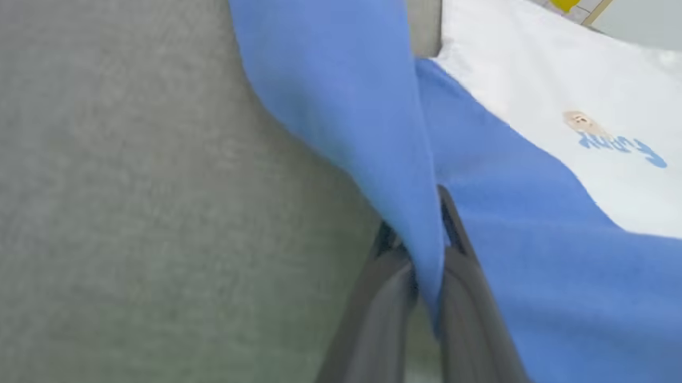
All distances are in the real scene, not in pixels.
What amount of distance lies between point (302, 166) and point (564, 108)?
0.557ft

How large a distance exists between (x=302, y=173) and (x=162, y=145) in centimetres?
5.1

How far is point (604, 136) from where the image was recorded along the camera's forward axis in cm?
21.8

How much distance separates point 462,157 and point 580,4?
817mm

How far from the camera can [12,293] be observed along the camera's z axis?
125mm

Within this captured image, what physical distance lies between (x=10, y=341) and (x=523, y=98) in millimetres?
238

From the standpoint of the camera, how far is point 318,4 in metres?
0.181

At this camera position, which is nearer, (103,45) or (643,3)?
(103,45)

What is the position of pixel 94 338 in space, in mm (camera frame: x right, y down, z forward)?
(-70, 42, 125)

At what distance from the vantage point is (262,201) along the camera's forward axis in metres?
0.153

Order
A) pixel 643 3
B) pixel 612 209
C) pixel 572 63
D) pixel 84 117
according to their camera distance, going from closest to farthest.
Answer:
pixel 84 117 < pixel 612 209 < pixel 572 63 < pixel 643 3

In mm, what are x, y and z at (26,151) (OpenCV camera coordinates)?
(-104, -14, 144)

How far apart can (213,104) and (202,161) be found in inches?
1.06

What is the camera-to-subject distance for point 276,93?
0.165 meters

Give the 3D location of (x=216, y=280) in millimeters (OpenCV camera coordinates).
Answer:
(-40, 29, 139)

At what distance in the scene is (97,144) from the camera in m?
0.150

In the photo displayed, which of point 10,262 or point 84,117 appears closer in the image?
point 10,262

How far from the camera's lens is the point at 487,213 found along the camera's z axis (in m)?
0.156

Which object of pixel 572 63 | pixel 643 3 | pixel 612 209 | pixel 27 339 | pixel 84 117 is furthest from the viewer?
pixel 643 3

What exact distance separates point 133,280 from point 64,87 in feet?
0.262

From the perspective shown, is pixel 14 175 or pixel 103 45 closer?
pixel 14 175

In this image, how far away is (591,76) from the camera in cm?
25.2

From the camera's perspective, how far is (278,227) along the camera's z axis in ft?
0.493
